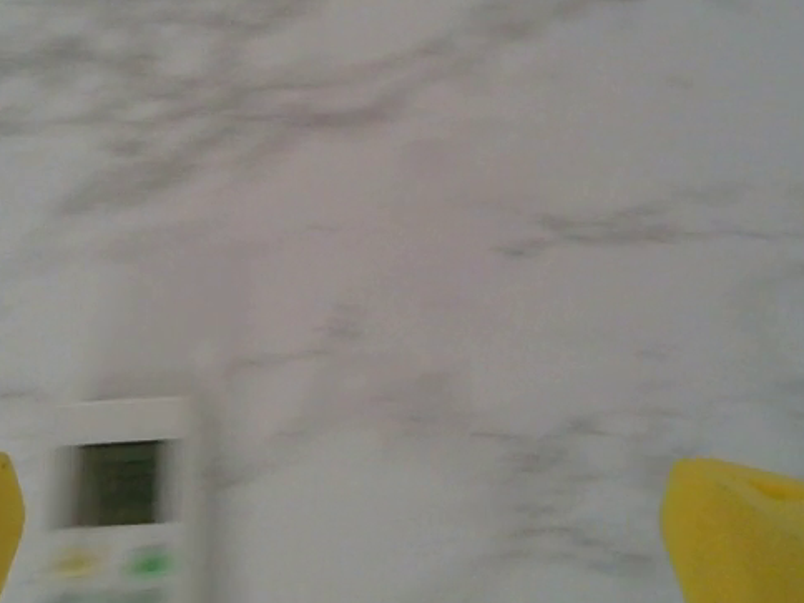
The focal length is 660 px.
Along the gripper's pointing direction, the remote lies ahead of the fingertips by 8.7 centimeters.
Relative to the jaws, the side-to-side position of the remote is 7.2 centimeters to the left.
